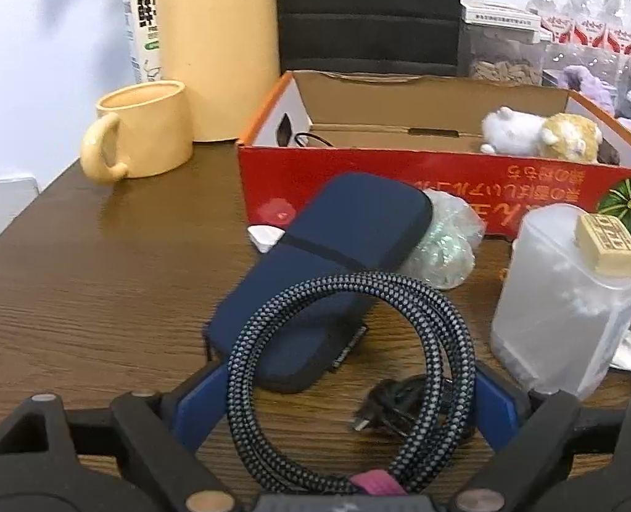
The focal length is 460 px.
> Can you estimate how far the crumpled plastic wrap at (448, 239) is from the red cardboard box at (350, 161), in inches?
around 3 in
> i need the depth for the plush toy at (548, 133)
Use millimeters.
around 340 mm
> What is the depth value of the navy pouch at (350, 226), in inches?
around 10 in
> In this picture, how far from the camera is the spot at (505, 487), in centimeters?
around 6 cm
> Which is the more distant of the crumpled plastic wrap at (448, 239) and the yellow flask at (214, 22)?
the yellow flask
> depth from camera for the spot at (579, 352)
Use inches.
around 7 in
